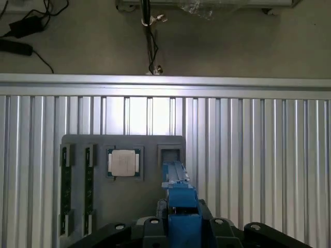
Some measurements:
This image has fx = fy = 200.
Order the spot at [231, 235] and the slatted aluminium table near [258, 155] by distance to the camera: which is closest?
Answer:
the spot at [231, 235]
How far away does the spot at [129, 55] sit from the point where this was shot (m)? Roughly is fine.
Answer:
1.20 m
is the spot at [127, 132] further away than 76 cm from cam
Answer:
no
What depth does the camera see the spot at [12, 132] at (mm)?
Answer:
339 mm
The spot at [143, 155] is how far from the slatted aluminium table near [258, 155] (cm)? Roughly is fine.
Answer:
20 cm
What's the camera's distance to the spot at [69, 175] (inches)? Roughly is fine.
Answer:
13 in
